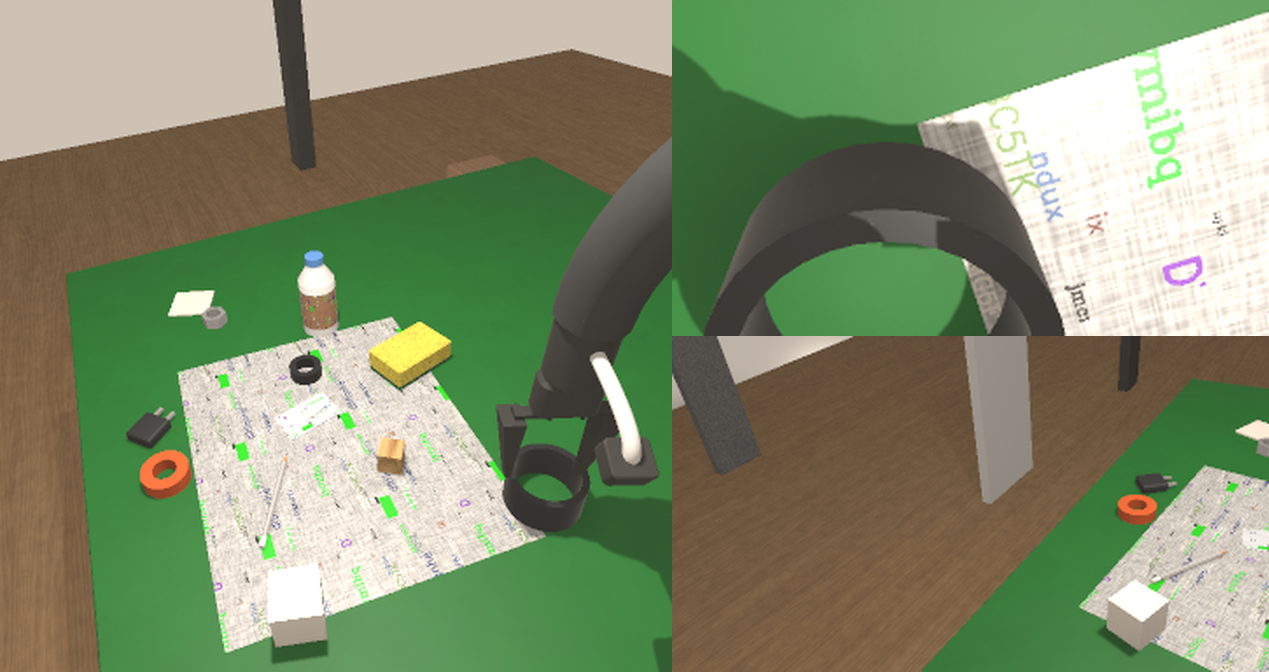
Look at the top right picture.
Distance of the spot at (844, 284) from the lens?
Options: 0.234 m | 0.112 m | 0.078 m | 0.162 m
0.234 m
Distance of the spot at (710, 247) from the lens?
Options: 0.225 m | 0.459 m
0.225 m
Distance of the spot at (1128, 65) from the lens?
Options: 0.104 m | 0.459 m | 0.218 m | 0.049 m
0.218 m
Distance of the spot at (706, 274) from the lens?
Options: 0.158 m | 0.228 m | 0.110 m
0.228 m
From the spot at (1128, 65), how far is the spot at (710, 247)?
Options: 0.133 m | 0.270 m | 0.385 m | 0.190 m
0.133 m
How far is it from the spot at (844, 284) over to the spot at (706, 274)?
Options: 0.042 m | 0.022 m
0.042 m
